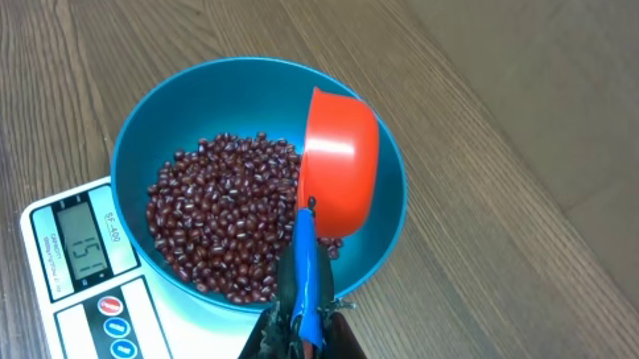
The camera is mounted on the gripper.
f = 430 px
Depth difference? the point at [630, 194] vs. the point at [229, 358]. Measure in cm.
9.7 cm more distance.

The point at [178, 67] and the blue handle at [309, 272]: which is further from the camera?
I think the point at [178, 67].

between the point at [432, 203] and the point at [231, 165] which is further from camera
I'd go with the point at [432, 203].

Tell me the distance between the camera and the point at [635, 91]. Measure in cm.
About 33.8 cm.

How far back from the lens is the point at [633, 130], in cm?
About 34.7 cm.

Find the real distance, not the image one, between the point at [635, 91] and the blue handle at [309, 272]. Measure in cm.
Just about 36.2 cm.

